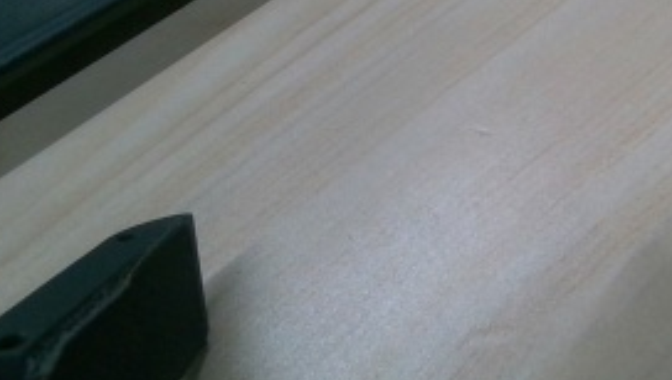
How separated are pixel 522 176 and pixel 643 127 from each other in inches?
1.26

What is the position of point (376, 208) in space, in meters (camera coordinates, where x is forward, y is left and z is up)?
(0.116, -0.009, -0.004)

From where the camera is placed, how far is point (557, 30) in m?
0.13

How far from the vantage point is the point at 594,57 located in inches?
4.96

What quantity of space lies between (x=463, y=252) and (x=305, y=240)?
1.31 inches

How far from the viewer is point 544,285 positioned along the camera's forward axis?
0.338ft

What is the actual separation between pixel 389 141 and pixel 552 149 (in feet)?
0.12

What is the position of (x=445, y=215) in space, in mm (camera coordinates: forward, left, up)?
(113, -24, -6)

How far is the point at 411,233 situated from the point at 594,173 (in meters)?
0.04

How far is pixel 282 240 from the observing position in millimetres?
118

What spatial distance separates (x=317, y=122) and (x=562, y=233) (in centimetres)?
6.1

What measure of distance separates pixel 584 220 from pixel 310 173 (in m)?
0.06

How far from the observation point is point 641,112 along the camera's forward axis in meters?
0.12

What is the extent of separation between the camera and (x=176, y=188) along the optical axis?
0.12 m

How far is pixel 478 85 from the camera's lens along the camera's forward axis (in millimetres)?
127

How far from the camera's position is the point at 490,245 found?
0.356ft

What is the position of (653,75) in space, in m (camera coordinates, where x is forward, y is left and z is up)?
(0.122, -0.077, 0.028)

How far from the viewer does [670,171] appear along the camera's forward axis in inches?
4.33
